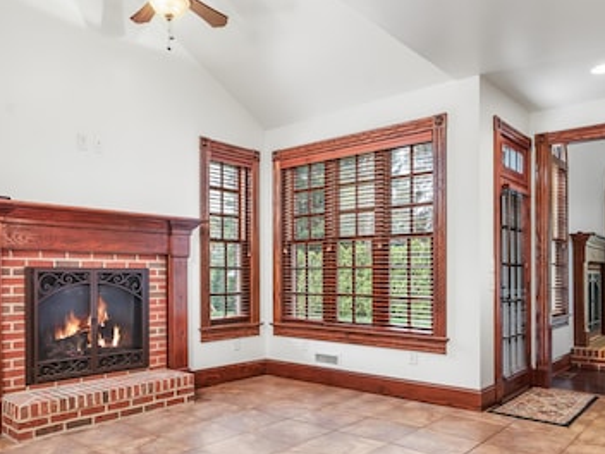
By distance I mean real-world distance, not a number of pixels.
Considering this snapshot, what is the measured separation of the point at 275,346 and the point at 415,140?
2.58 metres

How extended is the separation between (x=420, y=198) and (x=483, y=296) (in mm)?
1024

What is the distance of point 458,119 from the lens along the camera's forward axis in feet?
14.7

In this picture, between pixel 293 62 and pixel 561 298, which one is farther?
pixel 561 298

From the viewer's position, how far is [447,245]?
4461mm

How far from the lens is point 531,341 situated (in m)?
5.09

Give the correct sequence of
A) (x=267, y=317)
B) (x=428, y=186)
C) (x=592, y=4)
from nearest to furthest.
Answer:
(x=592, y=4)
(x=428, y=186)
(x=267, y=317)

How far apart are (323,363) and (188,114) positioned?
2.79m

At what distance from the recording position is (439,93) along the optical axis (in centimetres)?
463

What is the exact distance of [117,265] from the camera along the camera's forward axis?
4.42 meters

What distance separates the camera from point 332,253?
527 cm

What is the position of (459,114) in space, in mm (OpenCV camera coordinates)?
(1297, -913, 4479)

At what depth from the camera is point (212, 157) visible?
5.40 meters

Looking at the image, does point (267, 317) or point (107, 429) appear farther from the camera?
point (267, 317)

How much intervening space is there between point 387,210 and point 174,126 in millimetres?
2158

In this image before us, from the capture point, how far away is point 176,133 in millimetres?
5072

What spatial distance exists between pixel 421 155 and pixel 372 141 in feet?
1.70

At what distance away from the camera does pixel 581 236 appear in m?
6.49

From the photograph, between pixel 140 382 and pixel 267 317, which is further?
pixel 267 317

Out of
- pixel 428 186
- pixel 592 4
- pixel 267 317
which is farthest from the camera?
pixel 267 317

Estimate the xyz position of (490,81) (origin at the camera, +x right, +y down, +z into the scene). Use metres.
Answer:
(1.57, -1.19, 4.55)

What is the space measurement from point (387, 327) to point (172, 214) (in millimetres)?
2271

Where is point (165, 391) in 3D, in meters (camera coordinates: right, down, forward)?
(-1.14, 1.38, 4.25)
